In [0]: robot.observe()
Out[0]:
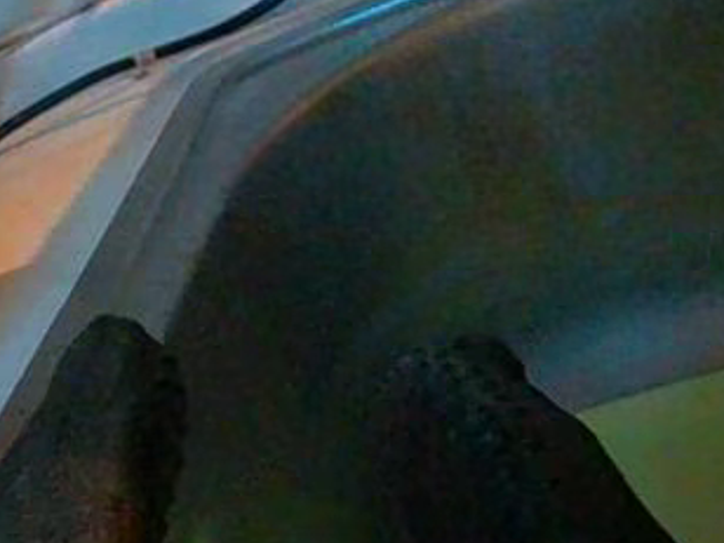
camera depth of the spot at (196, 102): 35.3 centimeters.
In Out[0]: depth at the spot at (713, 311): 32.1 centimeters.
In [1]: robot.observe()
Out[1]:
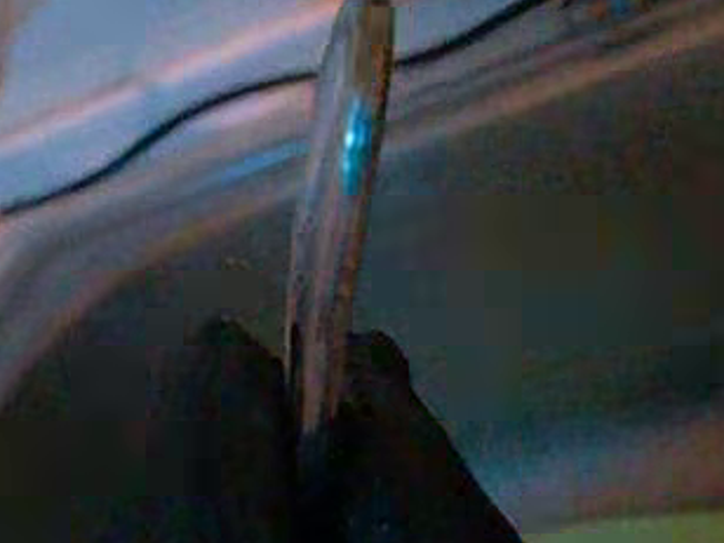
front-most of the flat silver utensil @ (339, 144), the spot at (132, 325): The flat silver utensil @ (339, 144).
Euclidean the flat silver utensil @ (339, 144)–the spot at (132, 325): 27.5 centimeters.
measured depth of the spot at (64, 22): 42.9 centimeters.
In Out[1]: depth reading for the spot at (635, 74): 33.3 centimeters.
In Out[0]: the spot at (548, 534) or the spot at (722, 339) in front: The spot at (548, 534).
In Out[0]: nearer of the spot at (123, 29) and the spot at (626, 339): The spot at (626, 339).
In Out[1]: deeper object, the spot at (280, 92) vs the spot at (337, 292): The spot at (280, 92).
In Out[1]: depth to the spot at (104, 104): 43.9 centimeters.
